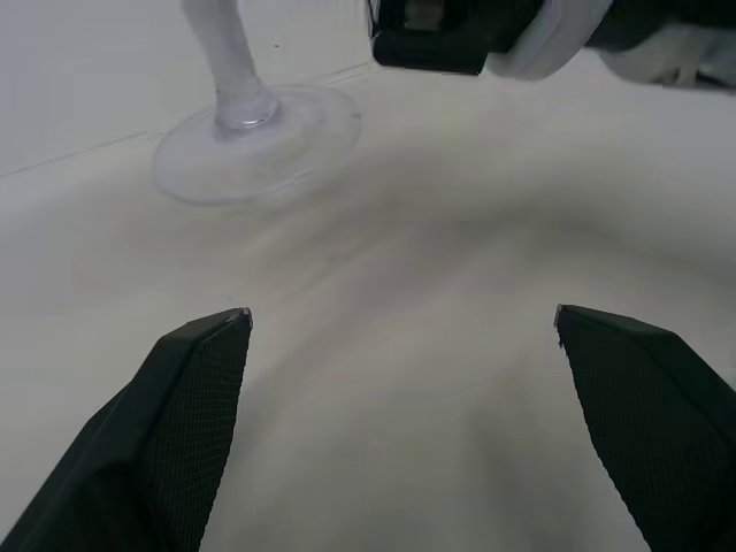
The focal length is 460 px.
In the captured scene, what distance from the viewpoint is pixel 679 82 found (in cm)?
13.9

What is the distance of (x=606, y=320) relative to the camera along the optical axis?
0.286 feet

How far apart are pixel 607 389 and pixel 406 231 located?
134 mm

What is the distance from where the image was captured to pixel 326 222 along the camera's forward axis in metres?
0.213

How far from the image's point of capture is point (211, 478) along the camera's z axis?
75mm

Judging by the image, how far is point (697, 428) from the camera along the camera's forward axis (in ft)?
0.206

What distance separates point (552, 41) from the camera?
113 mm

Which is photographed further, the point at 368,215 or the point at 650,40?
the point at 368,215

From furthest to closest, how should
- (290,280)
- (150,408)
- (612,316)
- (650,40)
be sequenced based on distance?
1. (290,280)
2. (650,40)
3. (612,316)
4. (150,408)

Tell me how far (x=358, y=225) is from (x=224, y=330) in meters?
0.131

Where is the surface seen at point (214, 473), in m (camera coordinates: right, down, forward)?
(-0.026, 0.033, 0.077)

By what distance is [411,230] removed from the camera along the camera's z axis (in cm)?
20.8

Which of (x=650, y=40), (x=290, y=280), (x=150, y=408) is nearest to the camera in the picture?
(x=150, y=408)

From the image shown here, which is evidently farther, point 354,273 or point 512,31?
point 354,273

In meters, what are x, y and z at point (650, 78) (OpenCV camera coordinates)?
(0.089, -0.062, 0.140)

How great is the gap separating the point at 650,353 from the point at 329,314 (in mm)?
114

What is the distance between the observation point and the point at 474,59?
0.116 m

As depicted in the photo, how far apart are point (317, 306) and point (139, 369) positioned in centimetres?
10.4

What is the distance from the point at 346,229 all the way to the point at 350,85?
148 millimetres

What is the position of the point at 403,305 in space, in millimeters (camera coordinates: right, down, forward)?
(14, 10, 173)

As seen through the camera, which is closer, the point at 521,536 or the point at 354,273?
the point at 521,536

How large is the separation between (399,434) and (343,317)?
2.05 inches

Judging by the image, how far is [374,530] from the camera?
0.101 meters
